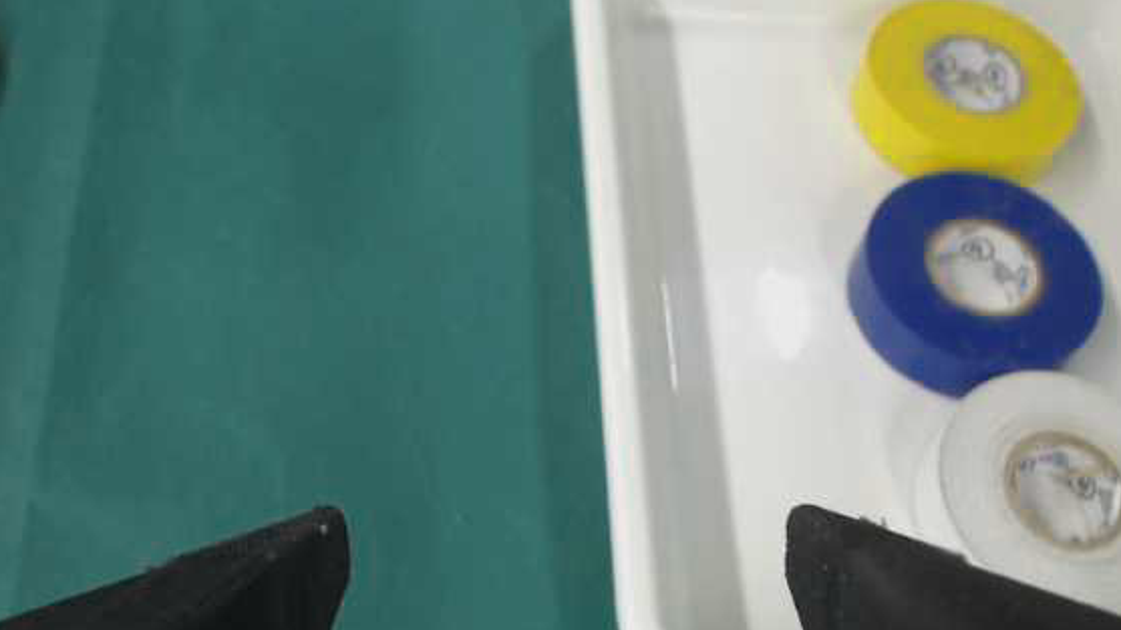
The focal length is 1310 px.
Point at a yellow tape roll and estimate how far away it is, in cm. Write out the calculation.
Location: (961, 85)
Edges: (856, 83), (1079, 95)
Size in the image = √((1079 - 856)² + (95 - 83)²) = 223 px
Actual size ≈ 7.6 cm
Distance from the camera = focal length · actual size / size in the image = 1310 · 7.6 / 223 = 44.6 cm
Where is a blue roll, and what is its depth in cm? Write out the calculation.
Location: (975, 284)
Edges: (885, 199), (1053, 367)
Size in the image = √((1053 - 885)² + (367 - 199)²) = 238 px
Actual size ≈ 7.3 cm
Distance from the camera = focal length · actual size / size in the image = 1310 · 7.3 / 238 = 40.2 cm
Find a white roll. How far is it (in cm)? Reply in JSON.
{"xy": [1059, 492], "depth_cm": 36.4}
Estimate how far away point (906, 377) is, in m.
0.395
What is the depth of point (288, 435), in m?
0.358
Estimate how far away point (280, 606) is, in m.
0.130
